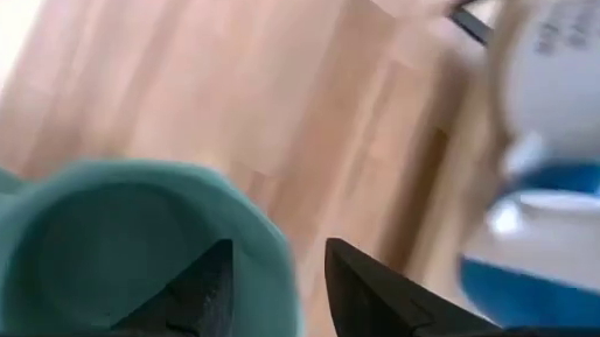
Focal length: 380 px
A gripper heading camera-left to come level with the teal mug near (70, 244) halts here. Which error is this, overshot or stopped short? stopped short
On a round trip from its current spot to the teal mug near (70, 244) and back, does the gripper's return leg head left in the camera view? no
